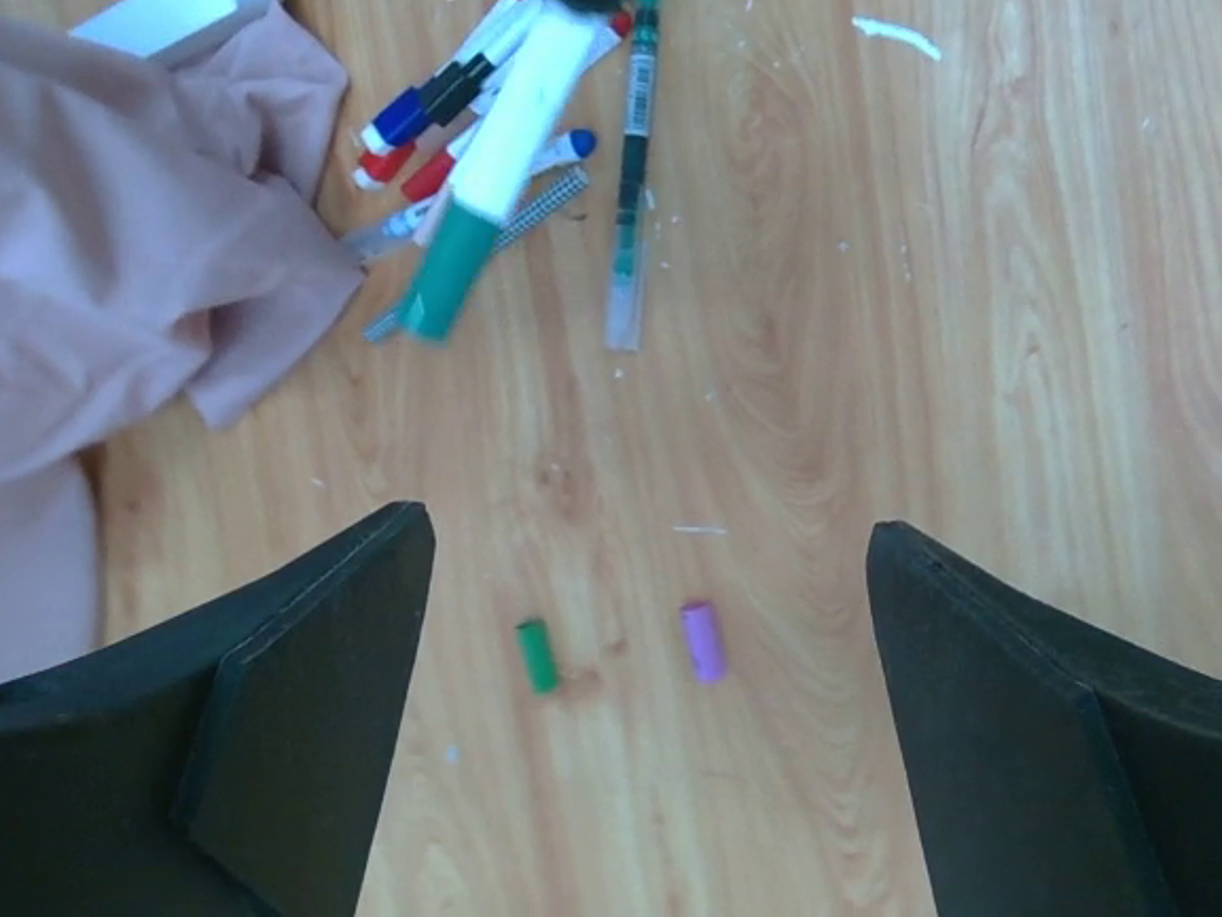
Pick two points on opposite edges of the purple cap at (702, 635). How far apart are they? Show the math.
Physical size: about 3.3 cm
Edges: (694, 601), (714, 681)
Apparent size = sqrt((714 - 694)^2 + (681 - 601)^2) = 82 px
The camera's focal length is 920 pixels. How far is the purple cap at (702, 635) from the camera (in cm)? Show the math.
Depth = focal length * physical size / apparent size = 920 * 3.3 / 82 = 37.0 cm
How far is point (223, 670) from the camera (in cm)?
8.2
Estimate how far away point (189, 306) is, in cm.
34.1
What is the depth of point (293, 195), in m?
0.404
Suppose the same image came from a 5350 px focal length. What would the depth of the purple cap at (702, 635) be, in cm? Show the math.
Depth = focal length * physical size / apparent size = 5350 * 3.3 / 82 = 215.3 cm
